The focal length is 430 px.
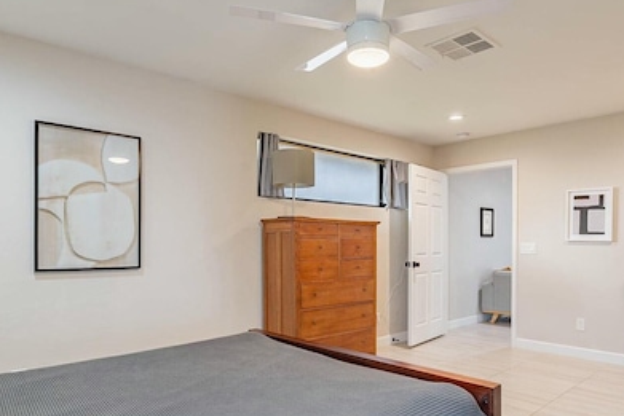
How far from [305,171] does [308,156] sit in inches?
5.1

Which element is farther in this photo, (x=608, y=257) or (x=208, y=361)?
(x=608, y=257)

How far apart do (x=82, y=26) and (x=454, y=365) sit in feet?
13.6

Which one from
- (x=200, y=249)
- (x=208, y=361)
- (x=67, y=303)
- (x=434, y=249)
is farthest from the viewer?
(x=434, y=249)

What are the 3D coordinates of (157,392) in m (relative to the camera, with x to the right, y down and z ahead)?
(-0.59, 0.72, 1.66)

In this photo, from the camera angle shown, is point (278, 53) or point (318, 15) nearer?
point (318, 15)

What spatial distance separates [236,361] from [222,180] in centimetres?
208

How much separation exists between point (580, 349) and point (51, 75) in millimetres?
5344

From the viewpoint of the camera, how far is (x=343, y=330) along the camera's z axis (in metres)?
3.87

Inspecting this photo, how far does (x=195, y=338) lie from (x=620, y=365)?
409 centimetres

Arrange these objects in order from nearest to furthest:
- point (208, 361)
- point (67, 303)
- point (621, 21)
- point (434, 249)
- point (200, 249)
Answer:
point (208, 361)
point (621, 21)
point (67, 303)
point (200, 249)
point (434, 249)

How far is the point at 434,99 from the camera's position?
399cm

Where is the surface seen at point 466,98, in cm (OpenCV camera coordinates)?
(142, -98, 392)

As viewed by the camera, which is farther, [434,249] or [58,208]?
[434,249]

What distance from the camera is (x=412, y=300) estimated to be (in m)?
5.03

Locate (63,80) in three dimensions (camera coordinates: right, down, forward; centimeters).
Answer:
(-167, -85, 316)

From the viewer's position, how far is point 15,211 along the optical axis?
9.53 ft

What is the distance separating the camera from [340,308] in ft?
12.7

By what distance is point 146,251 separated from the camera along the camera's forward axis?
11.1ft

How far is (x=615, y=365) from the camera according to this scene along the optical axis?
4018mm

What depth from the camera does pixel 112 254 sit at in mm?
3231

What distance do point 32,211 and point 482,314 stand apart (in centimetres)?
613

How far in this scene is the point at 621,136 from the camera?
425cm
